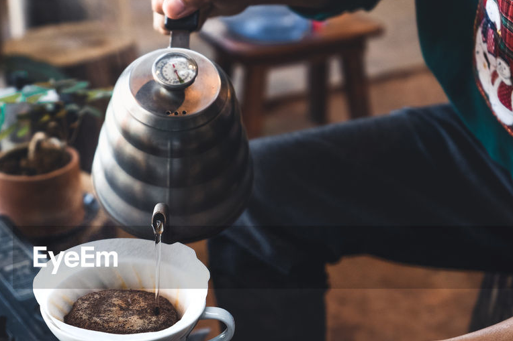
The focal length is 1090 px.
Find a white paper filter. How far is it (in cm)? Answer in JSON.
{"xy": [125, 275], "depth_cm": 74.9}
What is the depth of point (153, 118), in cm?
75.7
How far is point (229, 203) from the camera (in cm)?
81.5
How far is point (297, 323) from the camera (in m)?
1.050
